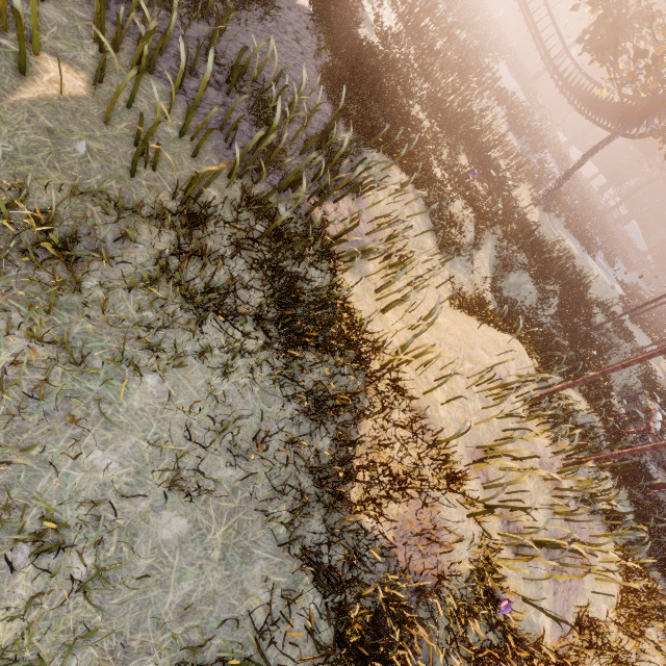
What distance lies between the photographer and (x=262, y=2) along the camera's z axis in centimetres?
907

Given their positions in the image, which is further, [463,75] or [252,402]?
[463,75]

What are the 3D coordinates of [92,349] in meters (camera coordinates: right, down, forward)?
(-2.52, 0.17, 3.48)

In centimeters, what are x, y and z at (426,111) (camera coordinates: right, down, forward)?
(464, -1101, 1658)

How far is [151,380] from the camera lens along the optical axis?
3.83 meters

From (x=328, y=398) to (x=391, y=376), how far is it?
1976mm

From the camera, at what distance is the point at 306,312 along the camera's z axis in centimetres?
609

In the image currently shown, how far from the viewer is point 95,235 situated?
3.97m

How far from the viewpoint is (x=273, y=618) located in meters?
3.50

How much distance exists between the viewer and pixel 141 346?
3.82 metres

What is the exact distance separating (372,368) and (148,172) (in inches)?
197

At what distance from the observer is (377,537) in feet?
16.5

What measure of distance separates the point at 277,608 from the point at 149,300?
155 inches

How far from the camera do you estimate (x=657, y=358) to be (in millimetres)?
28016

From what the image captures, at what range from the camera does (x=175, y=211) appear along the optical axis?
190 inches

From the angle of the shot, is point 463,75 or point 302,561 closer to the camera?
point 302,561

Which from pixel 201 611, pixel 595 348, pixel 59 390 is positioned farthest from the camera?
pixel 595 348

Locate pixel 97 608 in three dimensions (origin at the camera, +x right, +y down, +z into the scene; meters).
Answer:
(-1.99, 2.32, 2.80)

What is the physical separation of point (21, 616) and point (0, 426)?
1.51m

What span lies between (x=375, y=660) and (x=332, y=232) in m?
7.20

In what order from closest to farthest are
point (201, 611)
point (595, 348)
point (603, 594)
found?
1. point (201, 611)
2. point (603, 594)
3. point (595, 348)

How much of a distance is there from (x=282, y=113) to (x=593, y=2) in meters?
23.0

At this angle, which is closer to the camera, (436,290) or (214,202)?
(214,202)
